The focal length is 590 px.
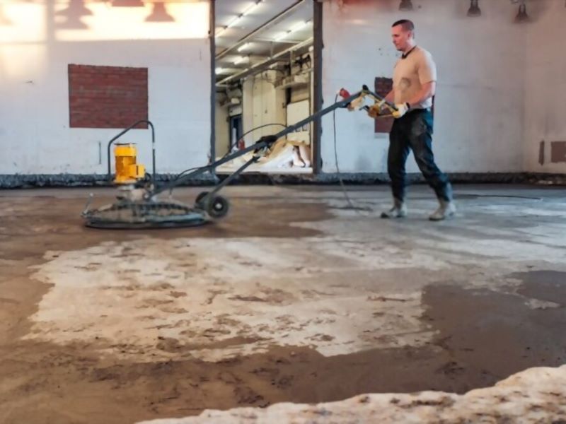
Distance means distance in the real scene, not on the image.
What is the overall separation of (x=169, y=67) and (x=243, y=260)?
6.96 metres

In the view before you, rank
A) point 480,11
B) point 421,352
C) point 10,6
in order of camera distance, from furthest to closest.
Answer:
point 480,11, point 10,6, point 421,352

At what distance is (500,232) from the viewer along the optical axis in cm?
368

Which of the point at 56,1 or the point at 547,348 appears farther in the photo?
the point at 56,1

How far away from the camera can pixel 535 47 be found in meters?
10.3

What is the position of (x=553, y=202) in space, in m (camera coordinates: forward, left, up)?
(6.03, -2.75, 0.10)

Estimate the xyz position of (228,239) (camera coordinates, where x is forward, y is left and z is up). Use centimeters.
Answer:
(335, 31, -16)

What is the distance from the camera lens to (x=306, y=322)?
69.2 inches

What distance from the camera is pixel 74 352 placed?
150 centimetres

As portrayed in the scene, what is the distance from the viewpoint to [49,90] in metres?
8.62

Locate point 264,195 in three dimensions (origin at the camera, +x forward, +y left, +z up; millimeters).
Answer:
(7027, 222, 197)

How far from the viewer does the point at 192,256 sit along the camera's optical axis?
9.28ft

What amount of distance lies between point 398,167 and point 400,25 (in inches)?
40.1

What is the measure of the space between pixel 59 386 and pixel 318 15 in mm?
9002

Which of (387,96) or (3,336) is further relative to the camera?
(387,96)

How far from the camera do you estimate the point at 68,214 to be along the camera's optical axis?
15.5 ft

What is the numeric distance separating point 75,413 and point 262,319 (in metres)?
0.70

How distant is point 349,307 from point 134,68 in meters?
7.80

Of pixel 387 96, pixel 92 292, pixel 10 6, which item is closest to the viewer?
pixel 92 292

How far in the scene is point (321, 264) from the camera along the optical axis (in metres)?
2.62

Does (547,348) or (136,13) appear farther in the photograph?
(136,13)

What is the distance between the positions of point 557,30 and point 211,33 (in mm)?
5667

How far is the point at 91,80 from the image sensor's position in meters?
8.75
